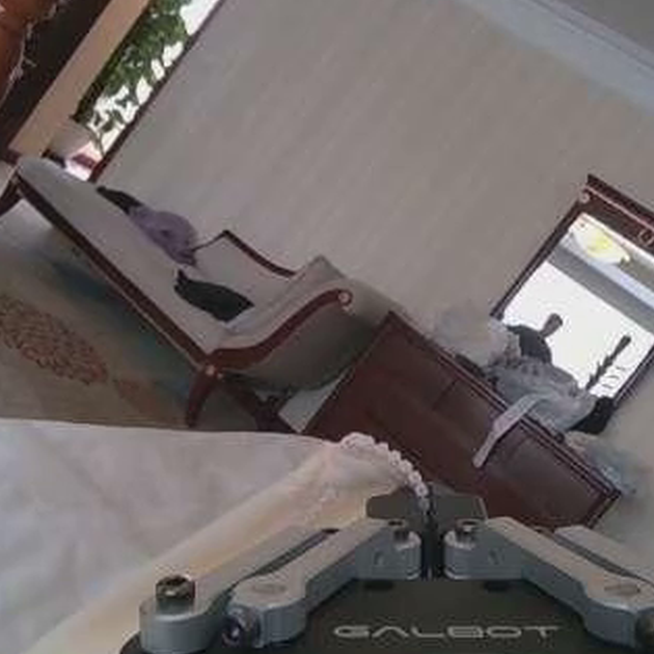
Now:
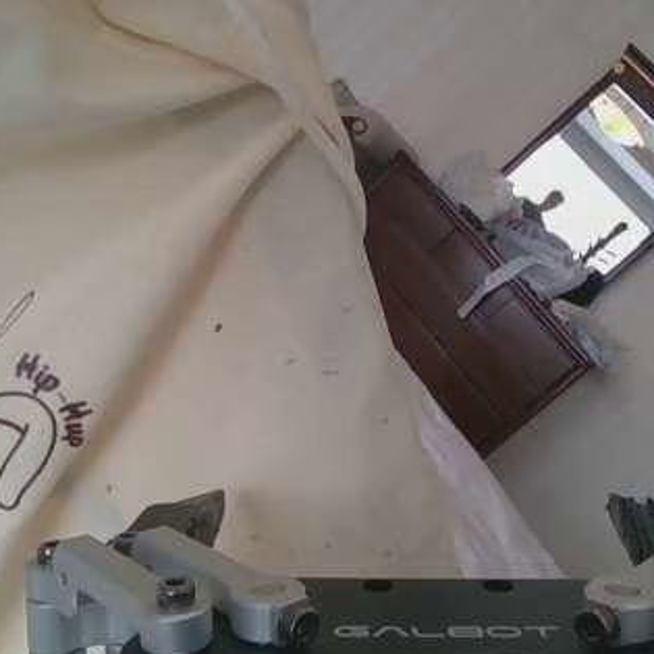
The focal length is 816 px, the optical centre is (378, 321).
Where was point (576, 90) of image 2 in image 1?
[549, 225]
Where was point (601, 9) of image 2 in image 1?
[556, 148]
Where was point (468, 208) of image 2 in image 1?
[464, 357]
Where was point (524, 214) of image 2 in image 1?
[522, 352]
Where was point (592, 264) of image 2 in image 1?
[598, 390]
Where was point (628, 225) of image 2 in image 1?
[631, 337]
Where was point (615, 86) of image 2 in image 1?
[585, 215]
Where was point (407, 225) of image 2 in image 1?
[409, 383]
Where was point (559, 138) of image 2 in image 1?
[546, 265]
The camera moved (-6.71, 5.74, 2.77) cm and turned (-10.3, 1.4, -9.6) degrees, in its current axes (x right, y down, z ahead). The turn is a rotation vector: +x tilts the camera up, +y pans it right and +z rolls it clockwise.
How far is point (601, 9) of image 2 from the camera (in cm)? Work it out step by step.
Same point in image 1: (556, 148)
Lens distortion: small
Without the rotation = (556, 148) rotated by (10.3, -1.4, 9.6) degrees = (584, 22)
Shift in x = 584 − 601 = -17 px
Pixels from centre = 584 − 378 = 206 px
Depth = (focal length × move right − pixels from centre × move ahead) / shift = (816 × (-6.71) − 206 × 2.77) / (-17) = (-5475.36 − 570.62) / (-17) = -6045.98 / (-17) = 355.6 cm
